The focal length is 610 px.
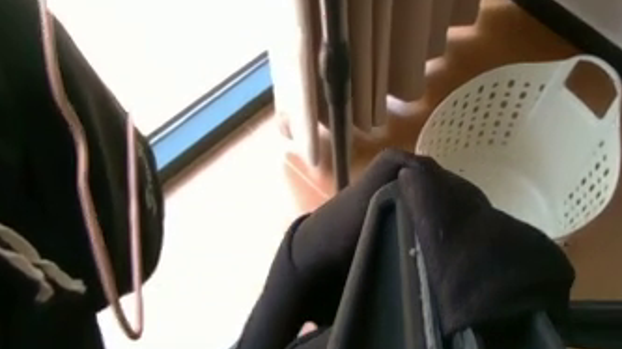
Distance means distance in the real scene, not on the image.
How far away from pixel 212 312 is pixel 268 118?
0.549 metres

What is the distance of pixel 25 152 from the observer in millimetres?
568

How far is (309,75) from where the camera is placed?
4.172 feet

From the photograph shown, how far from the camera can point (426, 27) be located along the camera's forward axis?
139.9 centimetres

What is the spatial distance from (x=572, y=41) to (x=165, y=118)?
1148 mm

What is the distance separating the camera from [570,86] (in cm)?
127.4

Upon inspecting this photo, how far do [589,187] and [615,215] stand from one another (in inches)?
11.01

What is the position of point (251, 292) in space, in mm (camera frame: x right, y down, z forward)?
(-137, 274, 1426)

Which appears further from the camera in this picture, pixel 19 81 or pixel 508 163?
pixel 508 163

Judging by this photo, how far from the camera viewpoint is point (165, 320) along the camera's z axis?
141.7cm

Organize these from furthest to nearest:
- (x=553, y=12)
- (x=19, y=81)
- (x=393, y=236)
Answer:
(x=553, y=12), (x=19, y=81), (x=393, y=236)

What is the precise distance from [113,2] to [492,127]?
0.863 meters

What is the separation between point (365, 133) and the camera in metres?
1.621

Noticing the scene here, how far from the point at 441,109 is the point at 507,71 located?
17.7cm

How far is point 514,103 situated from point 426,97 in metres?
0.338

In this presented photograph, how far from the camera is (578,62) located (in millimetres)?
1223

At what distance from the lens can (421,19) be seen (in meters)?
1.373

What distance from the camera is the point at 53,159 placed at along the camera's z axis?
604 mm

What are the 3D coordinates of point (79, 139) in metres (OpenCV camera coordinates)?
(-0.212, -0.032, 0.594)

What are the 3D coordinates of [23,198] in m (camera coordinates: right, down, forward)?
(-0.244, 0.022, 0.550)

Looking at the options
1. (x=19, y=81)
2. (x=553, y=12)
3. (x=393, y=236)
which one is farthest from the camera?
(x=553, y=12)

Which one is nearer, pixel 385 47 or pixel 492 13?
pixel 385 47
